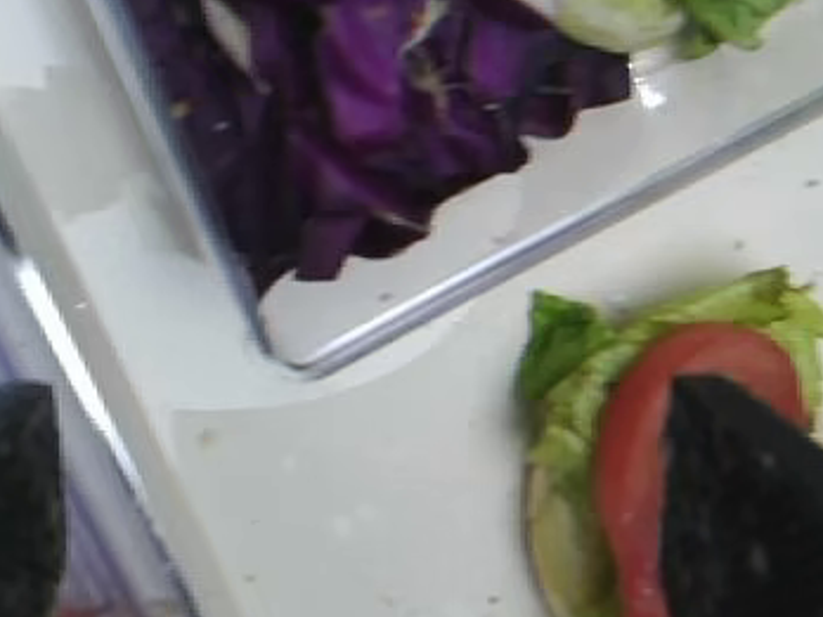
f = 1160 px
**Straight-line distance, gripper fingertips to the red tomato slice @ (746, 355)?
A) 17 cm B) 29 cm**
A) 17 cm

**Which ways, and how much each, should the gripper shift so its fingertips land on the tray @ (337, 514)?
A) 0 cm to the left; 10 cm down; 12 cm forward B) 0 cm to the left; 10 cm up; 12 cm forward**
A) 0 cm to the left; 10 cm down; 12 cm forward

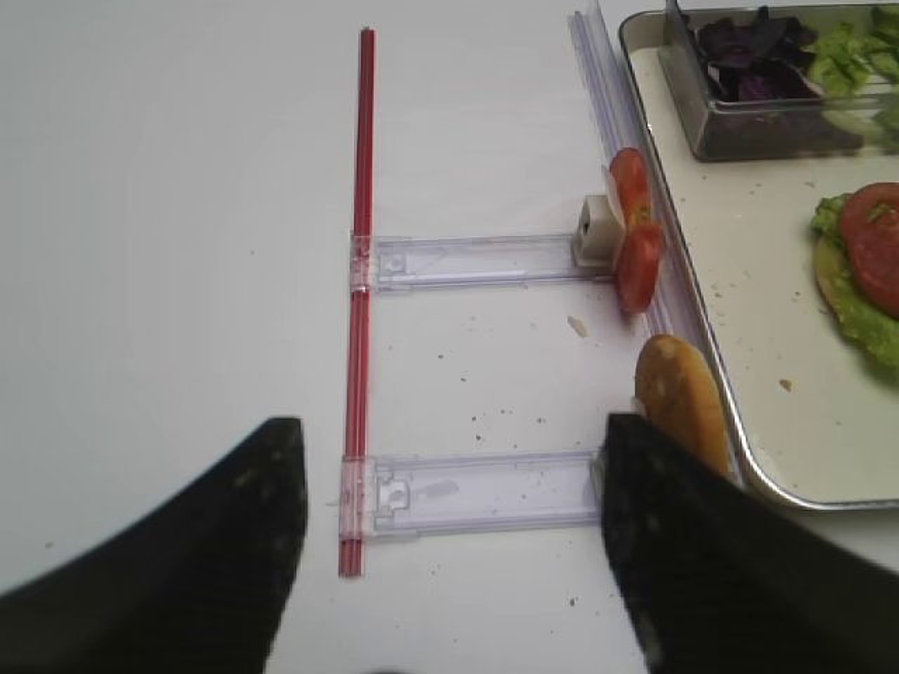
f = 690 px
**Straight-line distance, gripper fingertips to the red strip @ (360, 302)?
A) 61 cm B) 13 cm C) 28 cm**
C) 28 cm

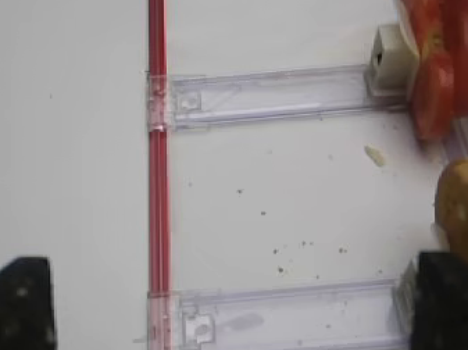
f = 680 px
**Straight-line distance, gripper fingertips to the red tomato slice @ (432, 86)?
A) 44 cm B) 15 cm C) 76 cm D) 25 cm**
D) 25 cm

